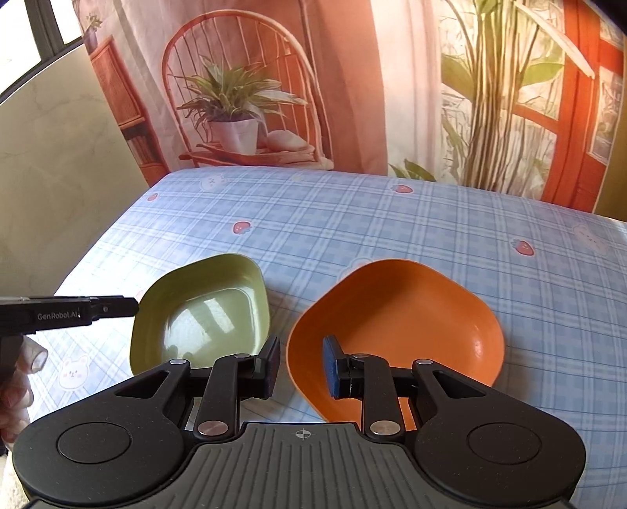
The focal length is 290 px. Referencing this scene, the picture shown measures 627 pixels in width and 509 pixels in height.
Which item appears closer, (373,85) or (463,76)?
(463,76)

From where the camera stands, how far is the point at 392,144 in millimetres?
480

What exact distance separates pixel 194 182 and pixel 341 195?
31.7 centimetres

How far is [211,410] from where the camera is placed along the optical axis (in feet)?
0.204

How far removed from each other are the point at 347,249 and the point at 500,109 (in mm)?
341

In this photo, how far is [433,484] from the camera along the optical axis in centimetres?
3.9

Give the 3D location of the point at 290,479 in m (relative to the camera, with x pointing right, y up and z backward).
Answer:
(-0.001, -0.036, -0.042)

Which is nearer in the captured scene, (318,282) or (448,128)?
(318,282)

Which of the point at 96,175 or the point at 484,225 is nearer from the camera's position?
the point at 484,225

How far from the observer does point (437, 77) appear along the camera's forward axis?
34.2 cm

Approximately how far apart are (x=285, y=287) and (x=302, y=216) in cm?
12.0

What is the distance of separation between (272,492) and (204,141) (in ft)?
2.618

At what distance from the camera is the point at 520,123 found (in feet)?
1.019

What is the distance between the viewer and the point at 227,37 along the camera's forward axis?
1.384 ft

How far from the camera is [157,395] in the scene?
65mm

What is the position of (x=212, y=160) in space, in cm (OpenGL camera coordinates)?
(-23.7, 30.7, -73.4)

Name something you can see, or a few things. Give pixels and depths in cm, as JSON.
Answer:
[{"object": "table", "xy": [392, 219], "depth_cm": 35.5}, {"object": "orange bowl", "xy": [396, 333], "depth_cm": 24.6}]

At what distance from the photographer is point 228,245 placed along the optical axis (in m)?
0.378
